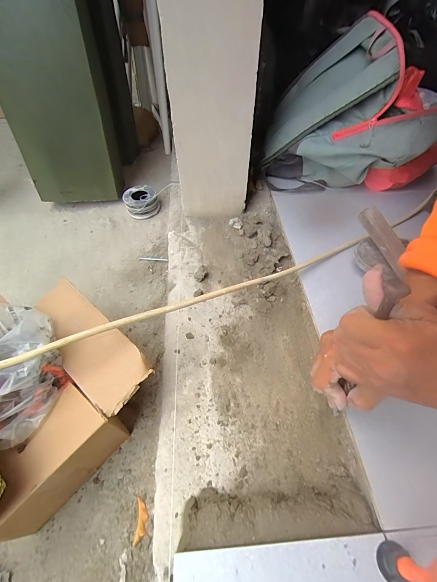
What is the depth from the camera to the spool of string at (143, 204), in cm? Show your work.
Opposite edges: (123, 202), (160, 202)
Physical size across the line of sight ≈ 9.8 cm
Size in pixels = 160 - 123 = 37 px
Focal length ≈ 270 px
Depth = focal length * physical size / size in pixels = 270 * 9.8 / 37 = 71.5 cm
